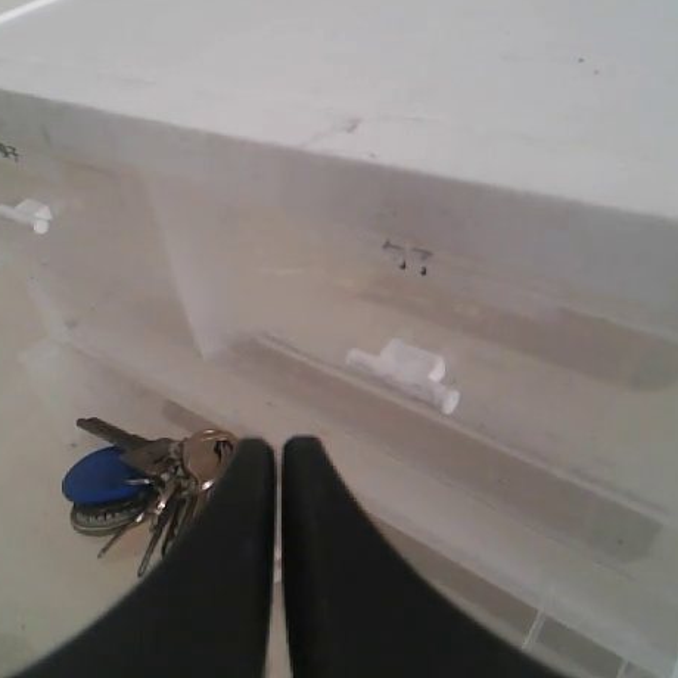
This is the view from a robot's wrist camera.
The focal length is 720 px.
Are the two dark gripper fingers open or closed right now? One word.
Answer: Closed
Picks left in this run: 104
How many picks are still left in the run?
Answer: 104 picks
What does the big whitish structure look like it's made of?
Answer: It looks like translucent plastic.
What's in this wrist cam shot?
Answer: A bunch of keys with a blue tag lies beside a whitish translucent structure, with the dark gripper fingers at the bottom of the view.
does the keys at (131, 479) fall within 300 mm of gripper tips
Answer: yes
